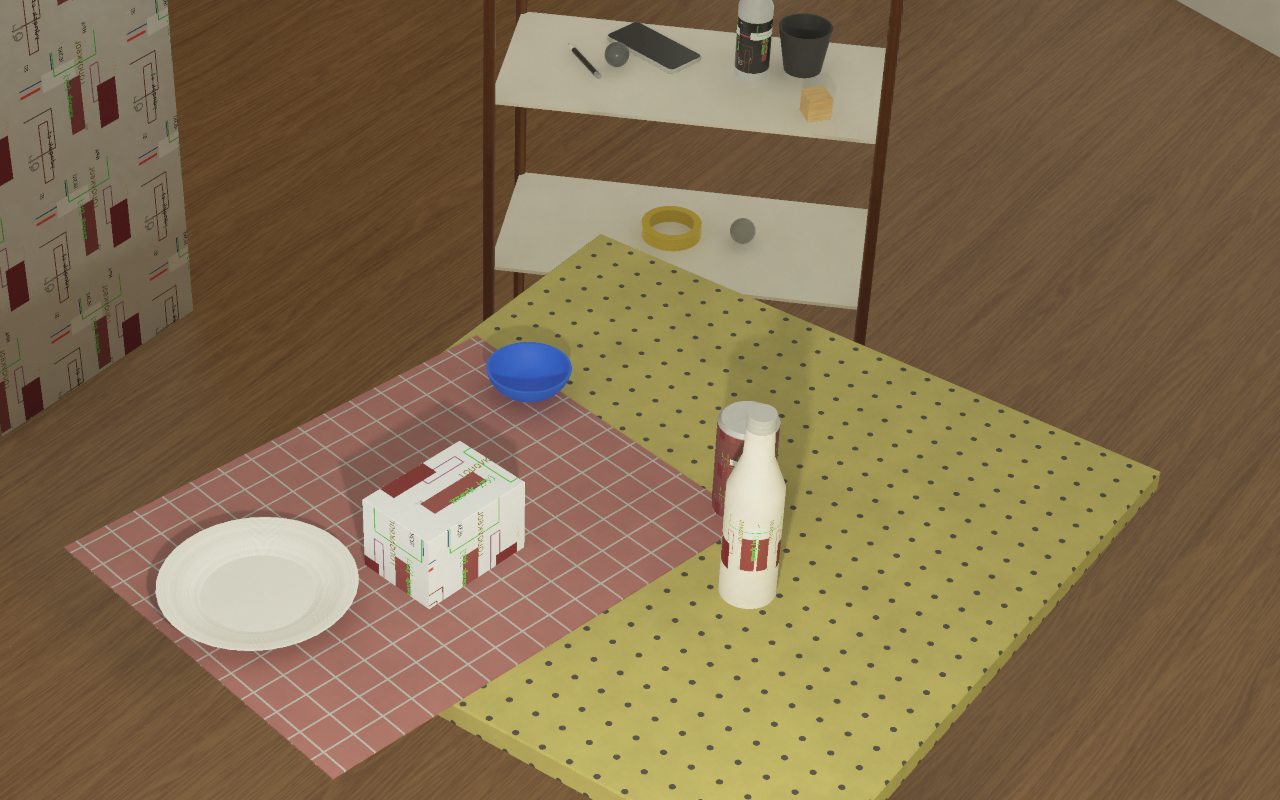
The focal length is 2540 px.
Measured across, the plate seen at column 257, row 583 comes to 0.20 m.
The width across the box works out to 0.18 m.
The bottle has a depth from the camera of 2.52 m.
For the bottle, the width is 0.06 m.
